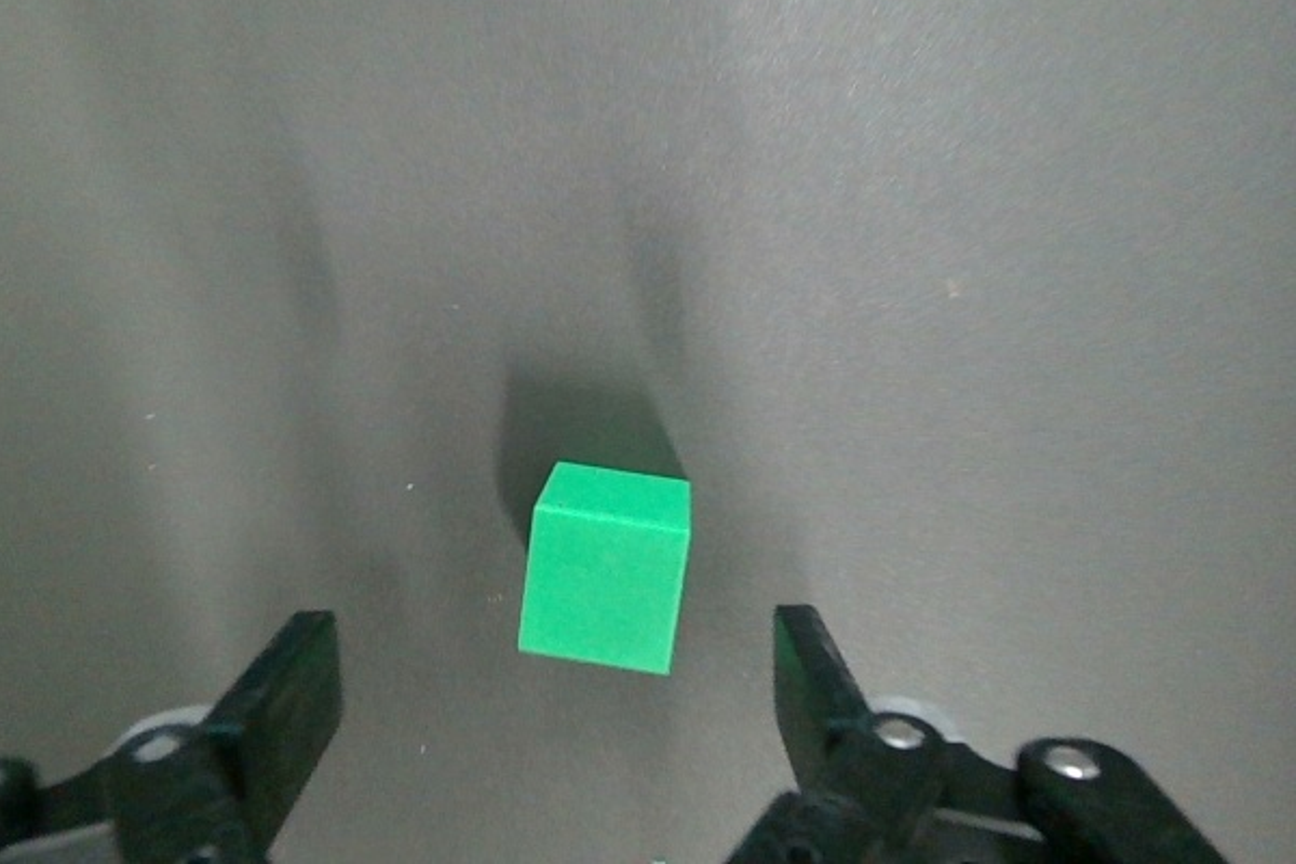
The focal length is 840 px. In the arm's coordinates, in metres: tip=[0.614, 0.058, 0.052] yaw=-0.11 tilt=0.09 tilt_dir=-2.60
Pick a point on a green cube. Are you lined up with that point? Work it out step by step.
Green cube: at (605, 567)
Going straight down, the gripper lands at: (572, 617)
Gap right in the picture ≈ 0.008 m
Gap up in the picture ≈ 0.012 m
Picture right, in the arm's axes = (cos(yaw), sin(yaw)) = (cos(-0.11), sin(-0.11)) = (0.994, -0.110)
Picture up, in the arm's axes = (-sin(yaw), cos(yaw)) = (0.110, 0.994)
Move = gap right * picture right + gap up * picture up = 0.008 * (0.994, -0.110) + 0.012 * (0.110, 0.994) = (0.009, 0.011) m
Target = tip + move = (0.614, 0.058) + (0.009, 0.011) = (0.623, 0.069) m
Length of the move = sqrt(0.009^2 + 0.011^2) = 0.014 m
Lined up (within 0.02 m)? 0.014 < 0.02, so yes
